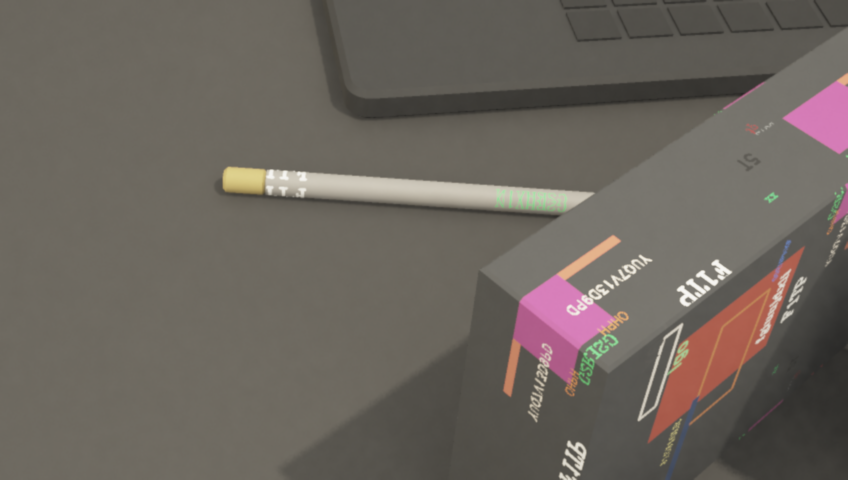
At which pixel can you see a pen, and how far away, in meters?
(400, 191), 0.409 meters

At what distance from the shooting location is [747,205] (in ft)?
0.947

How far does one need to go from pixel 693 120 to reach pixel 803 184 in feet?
0.531

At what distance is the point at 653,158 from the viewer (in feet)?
0.976

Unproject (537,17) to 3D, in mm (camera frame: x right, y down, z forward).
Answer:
(40, -79, 469)

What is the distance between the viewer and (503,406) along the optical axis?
0.947 feet

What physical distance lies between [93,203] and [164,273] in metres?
0.038

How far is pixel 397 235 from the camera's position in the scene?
40.5 cm

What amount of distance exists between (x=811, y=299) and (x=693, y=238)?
64 millimetres

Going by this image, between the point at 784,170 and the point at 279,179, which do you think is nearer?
the point at 784,170

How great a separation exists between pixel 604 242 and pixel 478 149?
162mm

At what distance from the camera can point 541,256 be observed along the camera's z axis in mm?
273

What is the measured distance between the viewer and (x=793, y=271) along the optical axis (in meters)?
0.303

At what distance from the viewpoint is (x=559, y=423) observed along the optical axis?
0.275 meters

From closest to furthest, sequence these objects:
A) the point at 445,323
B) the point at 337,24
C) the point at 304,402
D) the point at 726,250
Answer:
the point at 726,250 < the point at 304,402 < the point at 445,323 < the point at 337,24

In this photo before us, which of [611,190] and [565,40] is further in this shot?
[565,40]

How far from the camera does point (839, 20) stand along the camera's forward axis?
18.86 inches

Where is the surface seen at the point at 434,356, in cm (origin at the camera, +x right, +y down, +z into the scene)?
(0.3, 3.3, 37.2)
